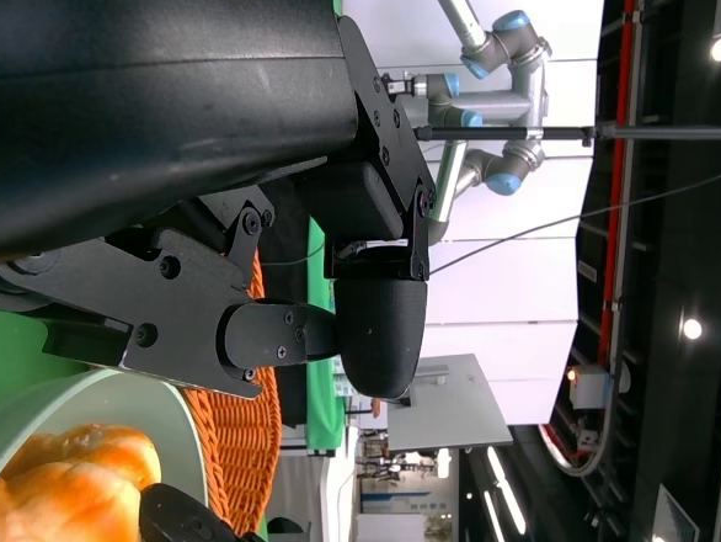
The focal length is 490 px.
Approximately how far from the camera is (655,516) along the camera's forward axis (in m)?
4.065

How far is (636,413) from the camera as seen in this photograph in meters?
4.638

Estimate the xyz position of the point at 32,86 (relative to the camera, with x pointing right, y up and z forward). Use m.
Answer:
(-0.044, 0.025, 0.064)

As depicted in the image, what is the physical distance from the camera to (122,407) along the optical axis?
0.807 ft

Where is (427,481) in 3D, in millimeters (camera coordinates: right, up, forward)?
(752, -2349, 5351)

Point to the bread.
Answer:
[67, 501]

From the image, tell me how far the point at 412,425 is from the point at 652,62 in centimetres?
324.9

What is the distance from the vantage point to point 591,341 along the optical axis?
5336 mm

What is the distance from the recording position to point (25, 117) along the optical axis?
64mm

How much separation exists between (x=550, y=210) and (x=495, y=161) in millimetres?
452

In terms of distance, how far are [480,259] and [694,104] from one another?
211.7cm

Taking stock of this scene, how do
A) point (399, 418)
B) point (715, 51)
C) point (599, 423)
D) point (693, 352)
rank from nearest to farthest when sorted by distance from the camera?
1. point (399, 418)
2. point (715, 51)
3. point (693, 352)
4. point (599, 423)

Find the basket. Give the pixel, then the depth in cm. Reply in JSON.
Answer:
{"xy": [231, 452], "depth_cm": 48.4}

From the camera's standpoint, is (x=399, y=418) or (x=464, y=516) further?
(x=464, y=516)

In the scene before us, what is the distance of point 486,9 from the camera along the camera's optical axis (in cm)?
165.6

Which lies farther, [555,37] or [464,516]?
[464,516]

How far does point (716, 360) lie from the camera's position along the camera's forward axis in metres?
3.299

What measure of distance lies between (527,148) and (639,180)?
269.0cm

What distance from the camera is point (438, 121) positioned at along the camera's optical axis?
1.416 meters
